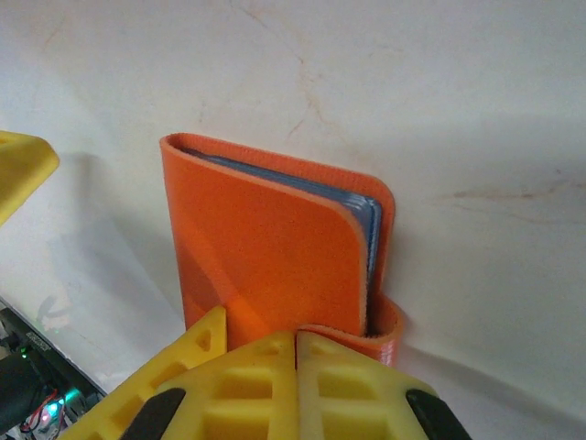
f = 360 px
depth to the spot at pixel column 87, row 172:
167 millimeters
closer one (the spot at pixel column 459, row 159, the spot at pixel column 16, row 129):
the spot at pixel column 459, row 159
viewer distance to the spot at pixel column 232, row 276:
106 millimeters
farther one between the spot at pixel column 424, row 240 and the spot at pixel column 177, row 164:
the spot at pixel column 177, row 164
camera range to the spot at pixel column 62, row 211:
203 millimeters
